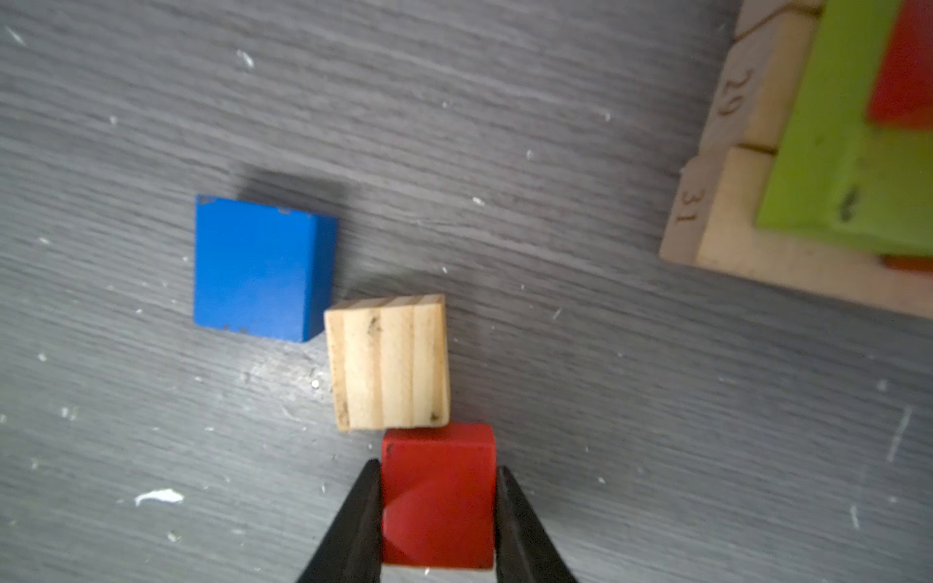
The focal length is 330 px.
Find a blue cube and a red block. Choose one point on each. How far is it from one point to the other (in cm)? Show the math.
Blue cube: pixel (264, 249), depth ≈ 7.5 cm
Red block: pixel (439, 464), depth ≈ 8.0 cm
Gap across the image ≈ 6.3 cm
Depth gap = 8.0 − 7.5 = 0.5 cm
Total distance = √(gap across the image² + depth gap²) = √(6.3² + 0.5²) = 6.3 cm
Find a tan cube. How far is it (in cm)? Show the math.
Location: (387, 334)
Edge pixels: (330, 366), (447, 360)
Span in the image = √((447 − 330)² + (366 − 360)²) = 117 px
Actual span ≈ 2.9 cm
Depth = focal length × actual span / span in the image = 330 × 2.9 / 117 = 8.2 cm
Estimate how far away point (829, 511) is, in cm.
9.7
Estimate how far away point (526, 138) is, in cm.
8.3
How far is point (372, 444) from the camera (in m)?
0.099
